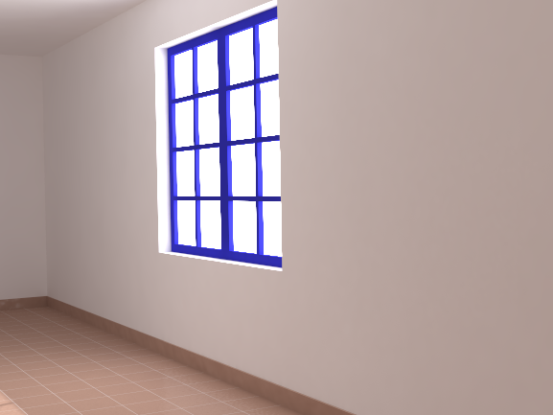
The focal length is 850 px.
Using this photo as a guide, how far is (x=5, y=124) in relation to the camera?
8.35m

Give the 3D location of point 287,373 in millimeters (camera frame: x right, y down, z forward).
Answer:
(56, 868, 4463)

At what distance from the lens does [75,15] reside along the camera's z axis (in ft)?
21.4

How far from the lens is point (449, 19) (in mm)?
3292

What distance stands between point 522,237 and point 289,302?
1.68m

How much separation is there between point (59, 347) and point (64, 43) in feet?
9.67

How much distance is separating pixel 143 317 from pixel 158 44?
1982mm

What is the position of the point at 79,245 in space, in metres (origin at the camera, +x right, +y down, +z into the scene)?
(-1.76, 0.34, 7.60)

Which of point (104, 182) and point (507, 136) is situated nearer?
point (507, 136)

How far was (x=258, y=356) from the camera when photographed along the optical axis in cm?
473

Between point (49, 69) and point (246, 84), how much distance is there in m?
3.95

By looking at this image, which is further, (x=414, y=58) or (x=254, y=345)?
(x=254, y=345)

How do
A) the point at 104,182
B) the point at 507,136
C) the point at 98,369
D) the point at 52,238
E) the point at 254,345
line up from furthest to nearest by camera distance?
the point at 52,238
the point at 104,182
the point at 98,369
the point at 254,345
the point at 507,136

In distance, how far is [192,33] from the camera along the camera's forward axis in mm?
5388

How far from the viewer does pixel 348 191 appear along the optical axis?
393cm

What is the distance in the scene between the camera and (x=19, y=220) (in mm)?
8430

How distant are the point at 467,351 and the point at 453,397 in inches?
8.3

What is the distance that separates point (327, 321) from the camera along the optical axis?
411 cm

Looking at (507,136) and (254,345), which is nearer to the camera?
(507,136)

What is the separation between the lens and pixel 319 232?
415cm

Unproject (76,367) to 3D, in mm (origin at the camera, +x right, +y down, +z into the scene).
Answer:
(-1306, 1043, 5571)

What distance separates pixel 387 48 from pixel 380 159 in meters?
0.48

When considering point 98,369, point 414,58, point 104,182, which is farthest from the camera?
point 104,182
